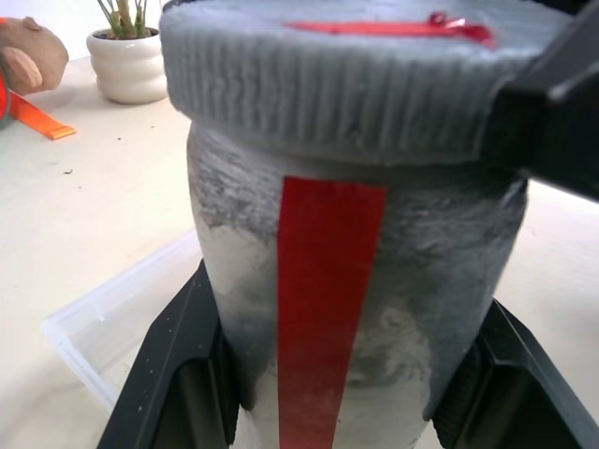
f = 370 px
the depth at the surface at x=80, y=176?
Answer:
The depth of the surface at x=80, y=176 is 309 mm.
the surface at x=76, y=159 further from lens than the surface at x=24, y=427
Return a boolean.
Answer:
True
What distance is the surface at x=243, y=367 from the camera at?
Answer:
The depth at the surface at x=243, y=367 is 64 mm.
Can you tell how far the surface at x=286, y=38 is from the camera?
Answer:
Measured from the camera, the surface at x=286, y=38 is 42 mm away.
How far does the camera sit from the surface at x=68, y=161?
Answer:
The picture puts the surface at x=68, y=161 at a depth of 329 mm.
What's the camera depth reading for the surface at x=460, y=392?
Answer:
From the viewpoint of this photo, the surface at x=460, y=392 is 63 mm away.
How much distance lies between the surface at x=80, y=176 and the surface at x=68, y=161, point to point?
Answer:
A string stretched from the surface at x=80, y=176 to the surface at x=68, y=161 would measure 34 mm.
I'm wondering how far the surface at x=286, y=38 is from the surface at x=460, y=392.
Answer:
The direct distance between the surface at x=460, y=392 and the surface at x=286, y=38 works out to 62 mm.
